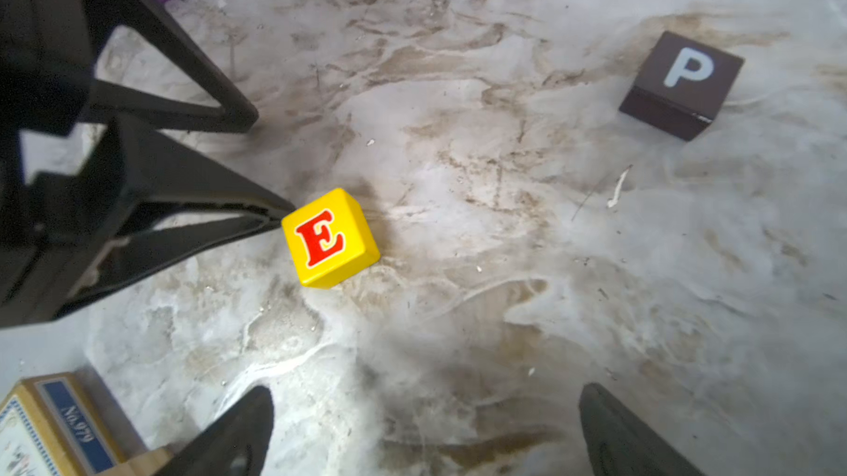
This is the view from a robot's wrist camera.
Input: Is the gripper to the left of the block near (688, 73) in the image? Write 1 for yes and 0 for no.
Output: 1
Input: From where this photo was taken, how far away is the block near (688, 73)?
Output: 4.7 in
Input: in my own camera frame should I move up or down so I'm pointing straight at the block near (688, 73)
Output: up
